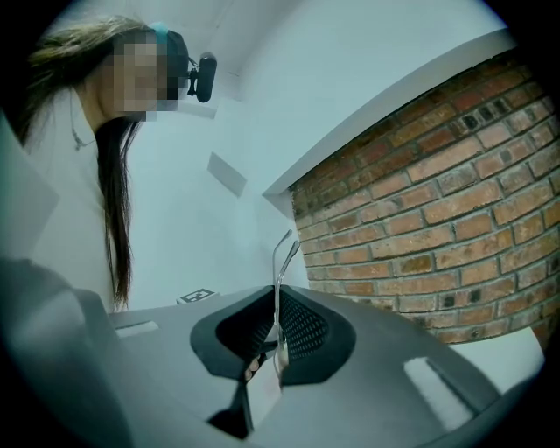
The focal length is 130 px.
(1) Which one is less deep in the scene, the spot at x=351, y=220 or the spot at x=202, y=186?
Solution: spot at x=351, y=220
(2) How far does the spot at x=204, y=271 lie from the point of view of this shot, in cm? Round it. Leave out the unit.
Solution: 47
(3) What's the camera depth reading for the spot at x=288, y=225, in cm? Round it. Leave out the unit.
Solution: 63
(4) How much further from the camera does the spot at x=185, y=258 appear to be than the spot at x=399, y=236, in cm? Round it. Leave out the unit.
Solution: 16
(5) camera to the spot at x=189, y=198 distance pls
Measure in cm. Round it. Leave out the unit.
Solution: 52
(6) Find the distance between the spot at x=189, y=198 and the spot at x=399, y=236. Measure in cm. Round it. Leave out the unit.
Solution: 79
